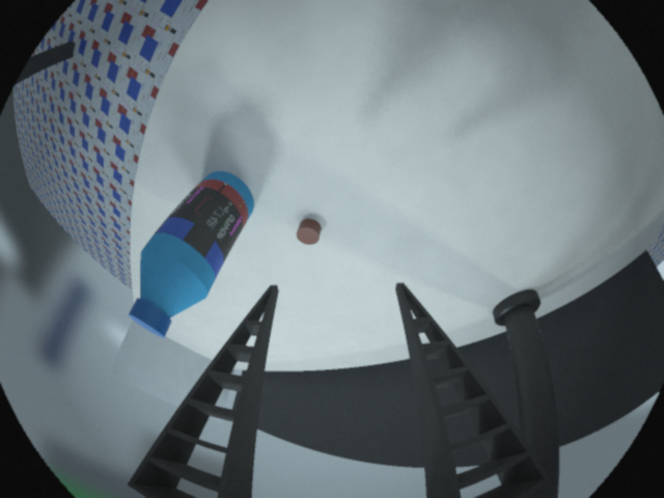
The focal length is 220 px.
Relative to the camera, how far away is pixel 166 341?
2.920 feet

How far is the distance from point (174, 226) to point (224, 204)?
4.5 cm

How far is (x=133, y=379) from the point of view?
25.65 inches

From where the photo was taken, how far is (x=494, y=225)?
179 millimetres

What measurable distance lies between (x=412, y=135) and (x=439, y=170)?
0.121ft

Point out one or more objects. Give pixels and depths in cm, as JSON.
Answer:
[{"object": "cap", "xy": [308, 231], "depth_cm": 20.1}, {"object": "bottle", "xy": [190, 250], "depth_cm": 12.4}]

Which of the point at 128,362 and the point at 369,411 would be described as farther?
the point at 128,362

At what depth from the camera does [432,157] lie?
0.479ft

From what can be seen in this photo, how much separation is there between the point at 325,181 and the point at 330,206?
0.03 metres

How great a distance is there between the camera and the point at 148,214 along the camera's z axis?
0.23m

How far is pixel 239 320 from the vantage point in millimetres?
433

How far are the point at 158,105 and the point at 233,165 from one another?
0.331 feet

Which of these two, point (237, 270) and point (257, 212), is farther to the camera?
point (237, 270)

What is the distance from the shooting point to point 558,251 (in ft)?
0.60

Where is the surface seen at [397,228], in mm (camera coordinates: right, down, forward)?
(62, -19, 202)

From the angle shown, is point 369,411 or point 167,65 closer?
point 369,411

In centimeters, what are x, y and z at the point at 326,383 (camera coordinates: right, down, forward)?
(-2.1, 48.4, 70.1)

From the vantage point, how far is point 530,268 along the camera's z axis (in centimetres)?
21.2
